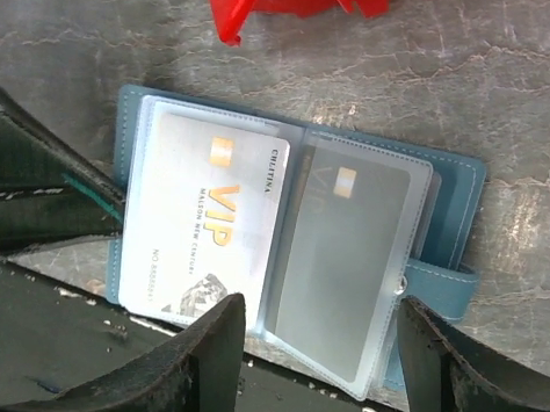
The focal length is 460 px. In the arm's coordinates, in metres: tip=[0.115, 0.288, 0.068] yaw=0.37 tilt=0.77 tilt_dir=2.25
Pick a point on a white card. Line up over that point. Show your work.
White card: pixel (205, 193)
Going straight down, the gripper lands at: (347, 282)
Offset right in the image ≈ -0.060 m
Offset up in the image ≈ 0.036 m
Image right, in the arm's axes = (cos(yaw), sin(yaw)) = (cos(0.37), sin(0.37)) = (0.932, 0.362)
Image up, in the arm's axes = (-sin(yaw), cos(yaw)) = (-0.362, 0.932)
Move = offset right × image right + offset up × image up = -0.060 × (0.932, 0.362) + 0.036 × (-0.362, 0.932) = (-0.069, 0.012) m
New position = tip + move = (0.115, 0.288) + (-0.069, 0.012) = (0.046, 0.300) m
Distance to move = √((-0.069)² + 0.012²) = 0.070 m
Already lined up (within 0.02 m)? 0.070 ≥ 0.02, so no
